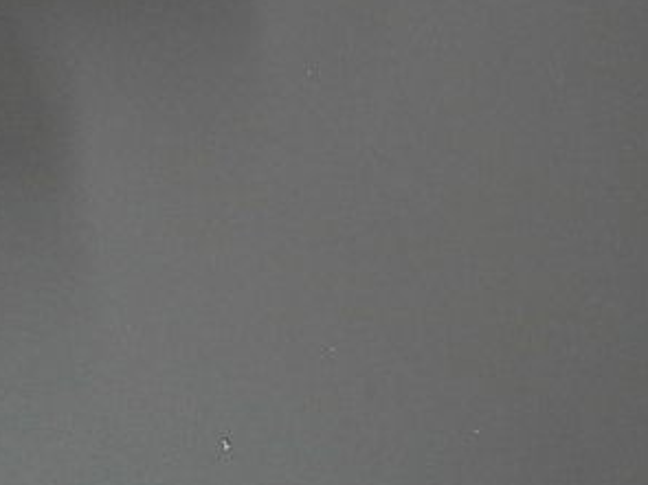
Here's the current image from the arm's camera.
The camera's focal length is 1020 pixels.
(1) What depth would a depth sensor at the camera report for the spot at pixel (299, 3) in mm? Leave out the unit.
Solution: 371
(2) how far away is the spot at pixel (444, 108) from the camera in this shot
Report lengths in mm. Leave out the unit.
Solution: 369
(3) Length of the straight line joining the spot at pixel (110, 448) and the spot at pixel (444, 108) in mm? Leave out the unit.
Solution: 176
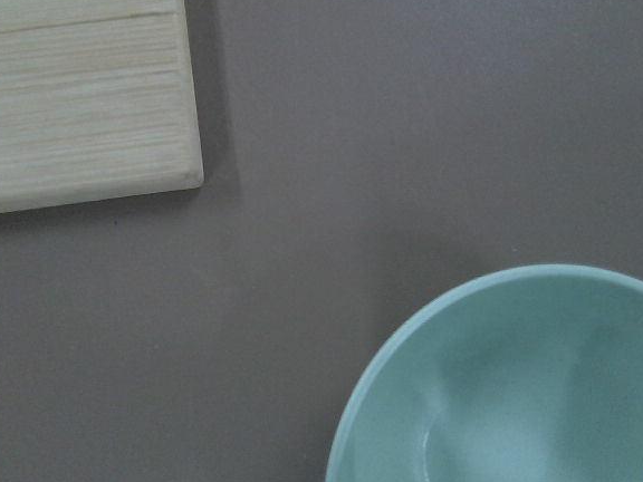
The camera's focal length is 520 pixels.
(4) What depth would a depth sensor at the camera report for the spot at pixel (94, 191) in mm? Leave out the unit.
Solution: 187
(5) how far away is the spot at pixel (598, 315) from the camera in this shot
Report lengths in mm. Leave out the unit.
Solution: 174
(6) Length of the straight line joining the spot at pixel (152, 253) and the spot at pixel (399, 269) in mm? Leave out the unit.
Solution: 94
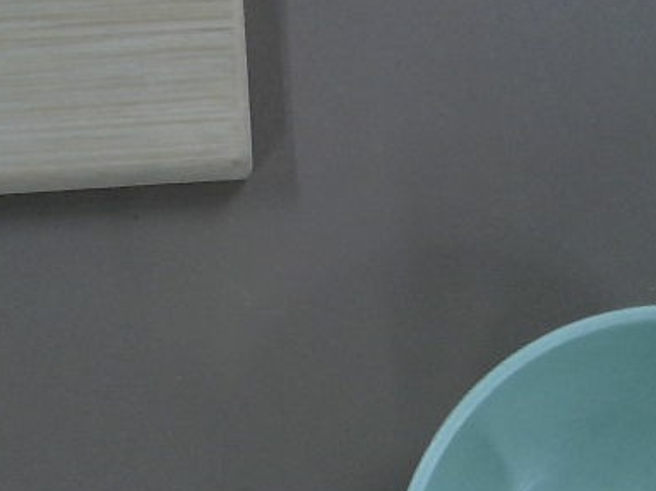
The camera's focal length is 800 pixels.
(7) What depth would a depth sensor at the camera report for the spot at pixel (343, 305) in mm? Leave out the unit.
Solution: 235
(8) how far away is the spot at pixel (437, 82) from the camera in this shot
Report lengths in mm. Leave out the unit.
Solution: 246
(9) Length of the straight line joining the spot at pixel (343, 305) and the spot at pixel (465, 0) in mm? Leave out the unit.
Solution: 102
